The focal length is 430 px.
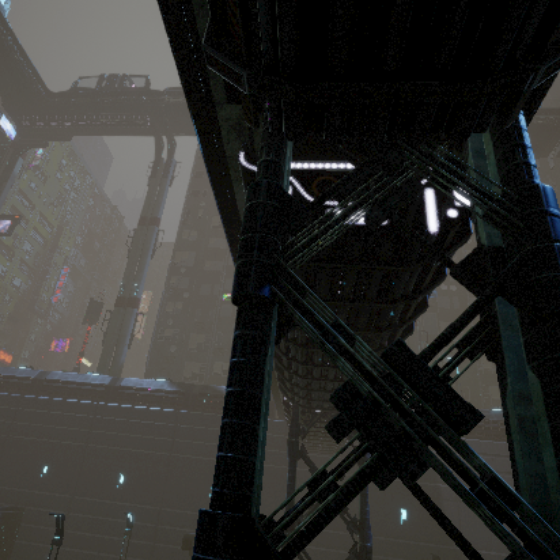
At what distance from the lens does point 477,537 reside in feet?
86.5

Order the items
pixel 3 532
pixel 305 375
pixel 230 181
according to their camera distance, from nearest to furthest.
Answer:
pixel 230 181
pixel 305 375
pixel 3 532

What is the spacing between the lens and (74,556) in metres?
26.3

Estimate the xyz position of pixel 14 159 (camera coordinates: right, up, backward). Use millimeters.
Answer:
(-30022, 13623, -46646)

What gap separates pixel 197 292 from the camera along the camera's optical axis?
4700 centimetres

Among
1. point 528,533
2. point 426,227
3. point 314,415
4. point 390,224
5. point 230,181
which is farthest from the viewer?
point 314,415

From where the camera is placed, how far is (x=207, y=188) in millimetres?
51749

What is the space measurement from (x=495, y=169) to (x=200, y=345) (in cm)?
4166

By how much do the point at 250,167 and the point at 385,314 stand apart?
374 centimetres

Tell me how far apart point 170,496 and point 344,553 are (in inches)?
436

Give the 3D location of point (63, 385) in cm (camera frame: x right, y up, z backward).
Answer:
(-1633, -782, -3173)

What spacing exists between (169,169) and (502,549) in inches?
1641

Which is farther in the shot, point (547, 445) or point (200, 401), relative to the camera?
point (200, 401)

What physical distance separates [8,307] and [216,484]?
7295cm

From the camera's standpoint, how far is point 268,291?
12.9 ft

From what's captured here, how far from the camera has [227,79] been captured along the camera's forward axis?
424 cm

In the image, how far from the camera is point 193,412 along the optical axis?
30.0 metres

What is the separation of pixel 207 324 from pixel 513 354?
4224 cm

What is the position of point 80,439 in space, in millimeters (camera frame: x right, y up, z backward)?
(-13843, -10966, -29452)

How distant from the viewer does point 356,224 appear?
6190 millimetres

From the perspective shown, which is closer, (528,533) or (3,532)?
(528,533)

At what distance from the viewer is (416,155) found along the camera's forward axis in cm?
473

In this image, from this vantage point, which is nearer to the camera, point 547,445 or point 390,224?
point 547,445
